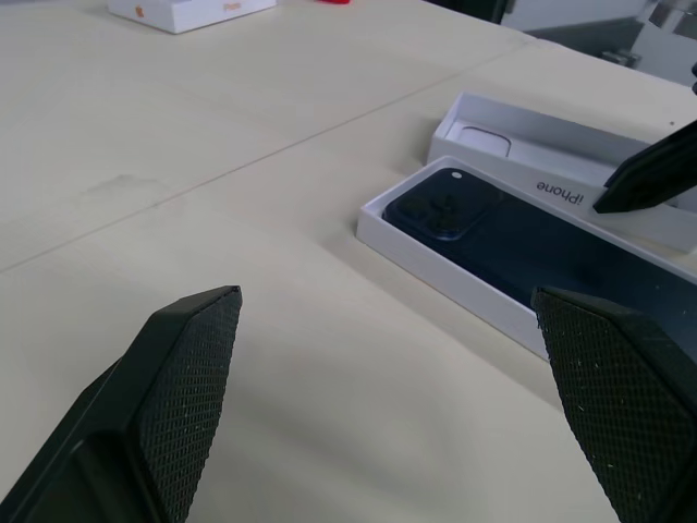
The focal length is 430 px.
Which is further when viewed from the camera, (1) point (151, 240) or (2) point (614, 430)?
(1) point (151, 240)

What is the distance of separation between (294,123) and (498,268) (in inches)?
7.54

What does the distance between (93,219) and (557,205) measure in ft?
0.851

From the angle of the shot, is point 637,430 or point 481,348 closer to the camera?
point 637,430

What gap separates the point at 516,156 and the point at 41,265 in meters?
0.296

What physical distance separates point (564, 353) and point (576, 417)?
13mm

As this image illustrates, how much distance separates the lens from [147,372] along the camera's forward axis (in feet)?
0.204

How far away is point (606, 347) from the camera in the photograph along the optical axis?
74 millimetres

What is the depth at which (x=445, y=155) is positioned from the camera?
0.272 meters

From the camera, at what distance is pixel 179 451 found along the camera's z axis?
2.64 inches

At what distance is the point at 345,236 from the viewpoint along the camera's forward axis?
0.741 ft

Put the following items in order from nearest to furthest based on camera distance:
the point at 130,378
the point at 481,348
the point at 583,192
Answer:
the point at 130,378 < the point at 481,348 < the point at 583,192

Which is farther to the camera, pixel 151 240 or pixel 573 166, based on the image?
pixel 573 166

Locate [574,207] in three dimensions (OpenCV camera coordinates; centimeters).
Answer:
(13.5, -3.3, 25.6)

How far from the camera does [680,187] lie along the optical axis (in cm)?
22.0

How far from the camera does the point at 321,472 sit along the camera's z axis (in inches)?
5.05

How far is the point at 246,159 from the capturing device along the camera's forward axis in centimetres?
26.8

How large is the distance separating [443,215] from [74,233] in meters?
0.180

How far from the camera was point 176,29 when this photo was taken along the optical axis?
41.9 centimetres

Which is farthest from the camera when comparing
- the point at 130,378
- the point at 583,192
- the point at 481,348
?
the point at 583,192

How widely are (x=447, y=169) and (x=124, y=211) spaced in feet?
0.577

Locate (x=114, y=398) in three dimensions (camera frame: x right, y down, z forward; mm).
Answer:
(-32, 19, 59)

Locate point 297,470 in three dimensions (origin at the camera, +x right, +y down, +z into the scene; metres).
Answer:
(-0.015, 0.062, 0.127)
